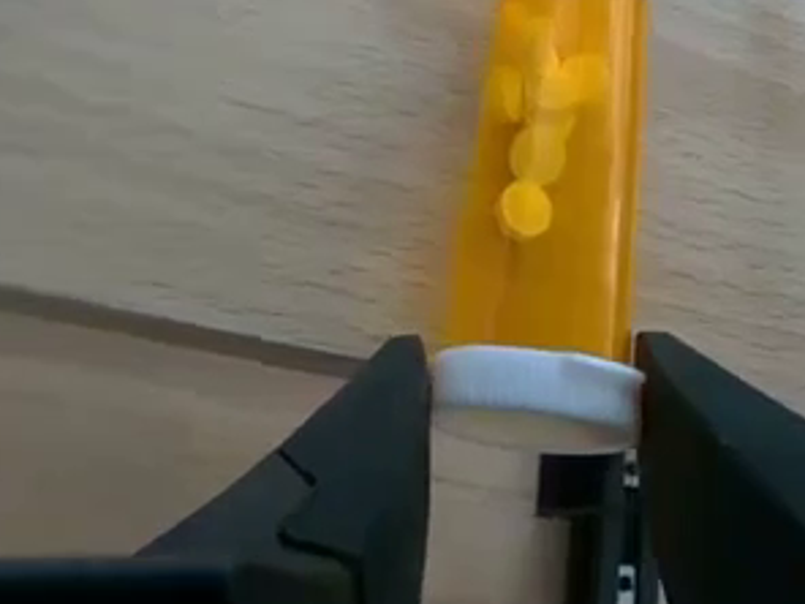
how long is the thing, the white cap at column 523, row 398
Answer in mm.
22
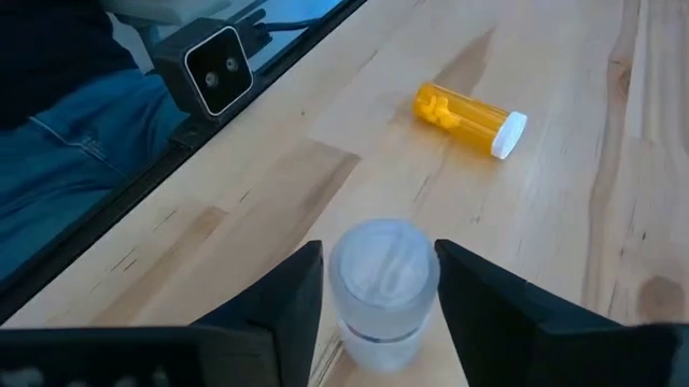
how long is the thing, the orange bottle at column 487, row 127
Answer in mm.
65
